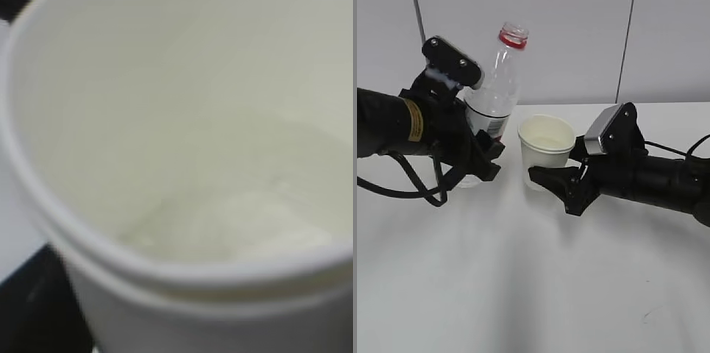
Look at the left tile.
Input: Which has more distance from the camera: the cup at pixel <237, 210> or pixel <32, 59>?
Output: cup at pixel <237, 210>
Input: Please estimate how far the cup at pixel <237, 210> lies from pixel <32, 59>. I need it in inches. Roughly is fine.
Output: 3
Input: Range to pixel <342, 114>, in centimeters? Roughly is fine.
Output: 11
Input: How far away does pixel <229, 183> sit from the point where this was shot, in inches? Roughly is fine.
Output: 6
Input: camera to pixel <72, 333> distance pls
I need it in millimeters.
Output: 105
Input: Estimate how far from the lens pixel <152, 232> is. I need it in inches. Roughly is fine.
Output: 6
